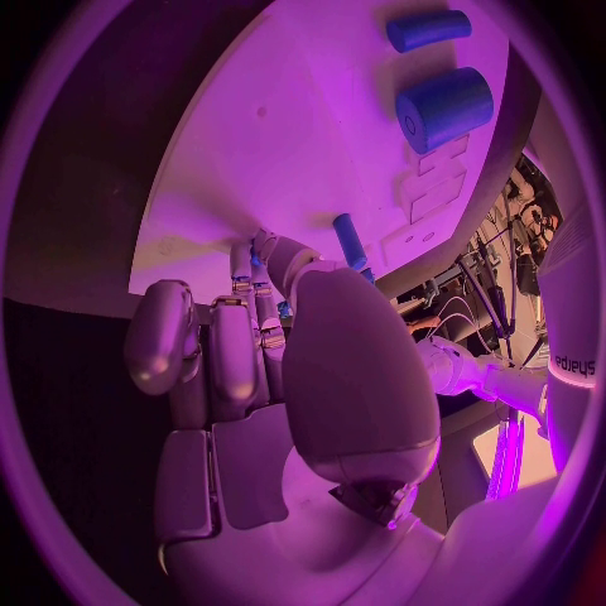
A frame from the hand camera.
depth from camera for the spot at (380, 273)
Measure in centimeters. 32.1
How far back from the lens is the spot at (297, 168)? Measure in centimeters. 9.8
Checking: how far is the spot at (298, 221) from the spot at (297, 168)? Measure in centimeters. 4.6
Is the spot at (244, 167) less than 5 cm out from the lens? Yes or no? No.
